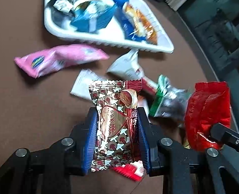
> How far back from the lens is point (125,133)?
roughly 114 millimetres
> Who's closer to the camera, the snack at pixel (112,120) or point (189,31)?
the snack at pixel (112,120)
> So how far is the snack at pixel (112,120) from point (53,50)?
roughly 140 millimetres
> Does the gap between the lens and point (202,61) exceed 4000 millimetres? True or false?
false
